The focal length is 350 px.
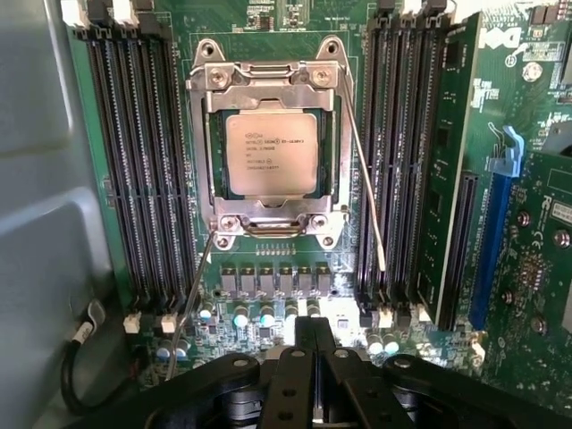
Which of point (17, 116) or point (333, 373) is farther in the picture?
point (17, 116)

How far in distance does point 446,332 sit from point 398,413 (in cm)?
15.8

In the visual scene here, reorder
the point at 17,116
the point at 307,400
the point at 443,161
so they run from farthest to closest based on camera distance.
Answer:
the point at 443,161
the point at 17,116
the point at 307,400

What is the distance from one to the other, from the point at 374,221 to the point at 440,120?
0.06 meters

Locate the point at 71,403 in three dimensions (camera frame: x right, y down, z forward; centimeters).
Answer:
(-9.8, 8.5, 15.9)

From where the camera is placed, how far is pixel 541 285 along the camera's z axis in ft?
0.50

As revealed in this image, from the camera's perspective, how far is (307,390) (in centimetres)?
8.5

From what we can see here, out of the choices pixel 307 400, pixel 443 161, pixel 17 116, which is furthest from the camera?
pixel 443 161

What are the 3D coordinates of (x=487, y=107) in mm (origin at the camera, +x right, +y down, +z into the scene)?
(98, -54, 168)

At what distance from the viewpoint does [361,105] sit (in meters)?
0.17

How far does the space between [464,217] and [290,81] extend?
0.358 feet

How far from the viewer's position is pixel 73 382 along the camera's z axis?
0.535 feet

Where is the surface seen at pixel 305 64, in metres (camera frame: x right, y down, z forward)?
(0.009, -0.069, 0.158)

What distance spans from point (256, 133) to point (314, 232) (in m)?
0.06

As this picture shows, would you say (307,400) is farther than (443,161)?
No

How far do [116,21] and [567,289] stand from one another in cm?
20.9

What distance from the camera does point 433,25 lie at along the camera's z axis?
0.471 feet

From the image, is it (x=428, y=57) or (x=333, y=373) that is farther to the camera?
(x=428, y=57)

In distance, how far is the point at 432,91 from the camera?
16.2 centimetres

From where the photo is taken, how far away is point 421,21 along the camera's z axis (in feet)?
0.48

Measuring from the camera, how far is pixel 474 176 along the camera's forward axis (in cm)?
16.9

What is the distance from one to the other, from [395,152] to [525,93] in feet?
0.22

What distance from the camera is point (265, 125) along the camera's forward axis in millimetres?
163
